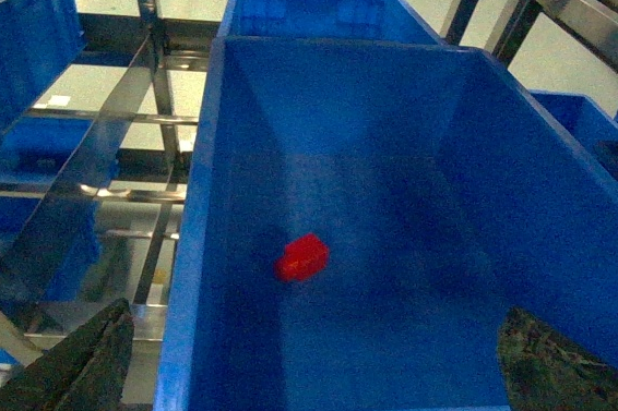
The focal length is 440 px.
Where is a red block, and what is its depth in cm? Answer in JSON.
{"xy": [301, 257], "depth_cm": 46.4}
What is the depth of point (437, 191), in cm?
61.2
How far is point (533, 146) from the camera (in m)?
0.45
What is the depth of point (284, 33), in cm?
94.9
